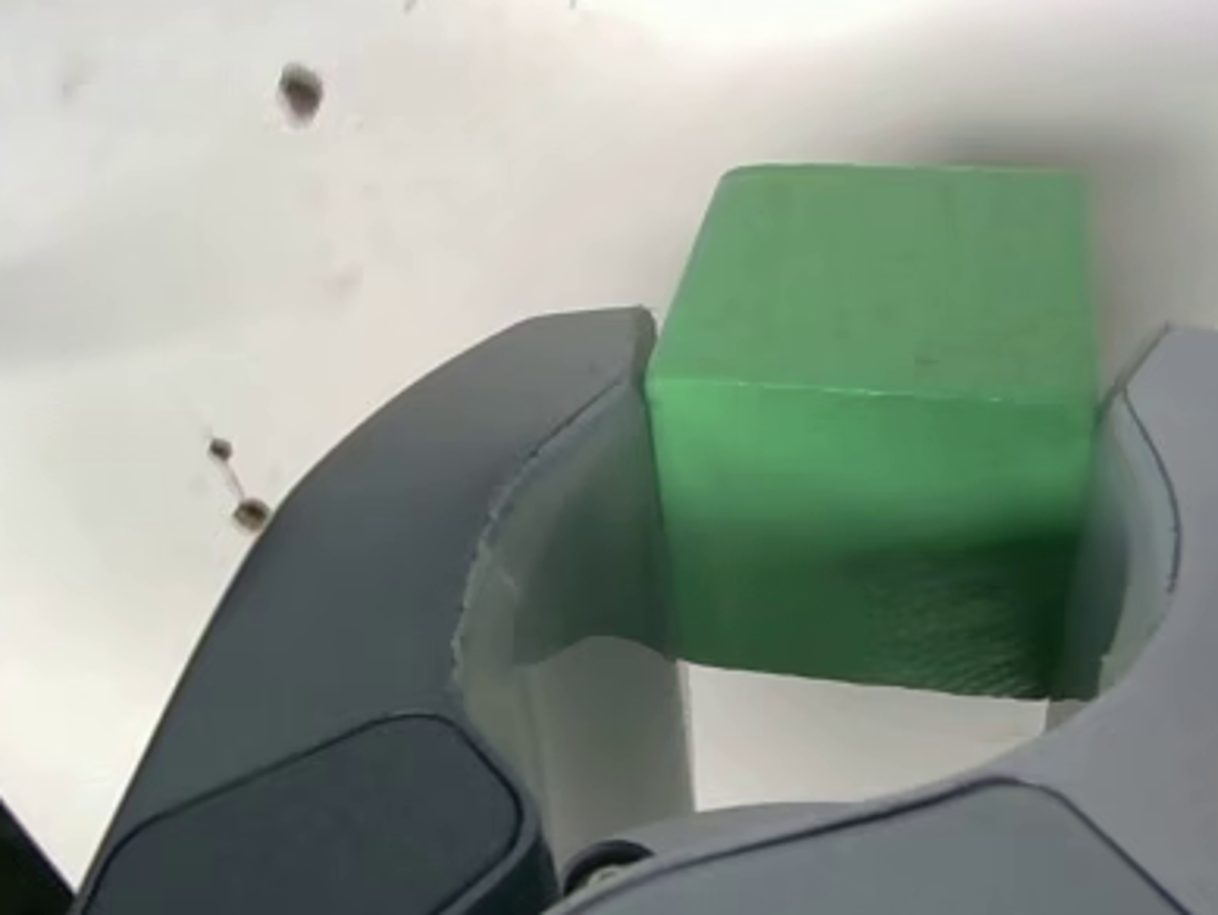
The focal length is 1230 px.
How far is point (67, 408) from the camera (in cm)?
31.3
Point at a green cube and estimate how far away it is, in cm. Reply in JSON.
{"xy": [878, 412], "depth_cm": 10.1}
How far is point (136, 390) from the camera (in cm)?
30.4
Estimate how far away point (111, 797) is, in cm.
39.8
